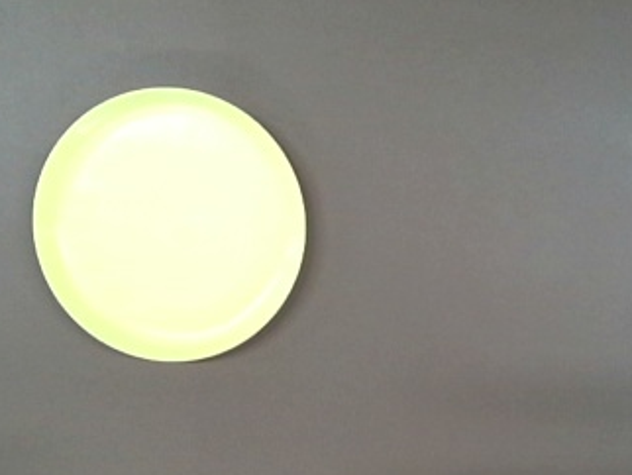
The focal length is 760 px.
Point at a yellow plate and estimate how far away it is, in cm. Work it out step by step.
Position in the image: (169, 214)
Endpoints: (34, 224), (305, 224)
Size in pixels = 305 - 34 = 271 px
Physical size: about 18.5 cm
Depth = focal length * physical size / size in pixels = 760 * 18.5 / 271 = 51.9 cm
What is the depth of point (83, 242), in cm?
52.8
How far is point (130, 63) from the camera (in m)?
0.516
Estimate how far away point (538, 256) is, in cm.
54.1
